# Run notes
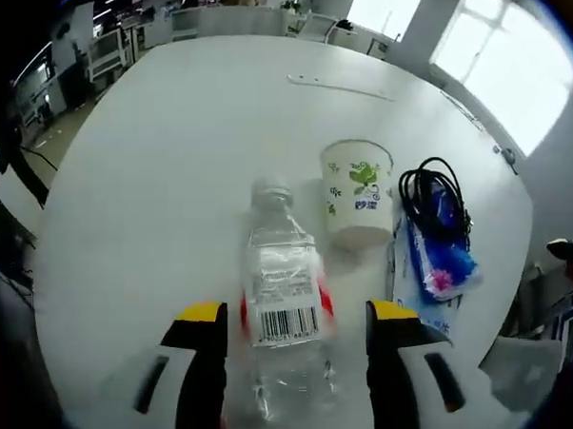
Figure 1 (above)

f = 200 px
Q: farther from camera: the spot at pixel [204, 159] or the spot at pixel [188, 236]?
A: the spot at pixel [204, 159]
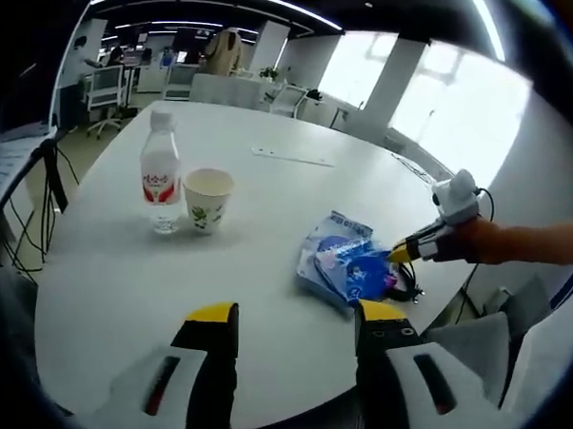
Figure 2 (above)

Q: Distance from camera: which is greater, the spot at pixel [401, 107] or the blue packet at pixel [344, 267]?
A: the spot at pixel [401, 107]
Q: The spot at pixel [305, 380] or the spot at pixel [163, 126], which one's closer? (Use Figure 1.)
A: the spot at pixel [305, 380]
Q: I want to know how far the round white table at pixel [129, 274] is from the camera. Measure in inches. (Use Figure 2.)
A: 7.6 in
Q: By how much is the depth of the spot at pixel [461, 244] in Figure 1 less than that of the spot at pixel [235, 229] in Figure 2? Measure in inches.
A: 5.9 in
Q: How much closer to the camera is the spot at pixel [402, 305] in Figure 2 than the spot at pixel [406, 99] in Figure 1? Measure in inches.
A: 6.7 in
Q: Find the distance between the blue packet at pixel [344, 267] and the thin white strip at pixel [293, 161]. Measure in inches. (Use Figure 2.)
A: 16.2 in
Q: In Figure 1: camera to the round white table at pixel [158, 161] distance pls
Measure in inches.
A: 7.5 in
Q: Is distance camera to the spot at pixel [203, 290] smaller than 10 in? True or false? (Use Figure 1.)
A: true
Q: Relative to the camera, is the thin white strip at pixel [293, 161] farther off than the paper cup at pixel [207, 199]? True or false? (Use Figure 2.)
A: true
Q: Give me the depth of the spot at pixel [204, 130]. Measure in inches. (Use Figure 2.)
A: 23.3 in
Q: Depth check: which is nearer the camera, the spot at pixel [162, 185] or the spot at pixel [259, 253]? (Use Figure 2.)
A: the spot at pixel [162, 185]
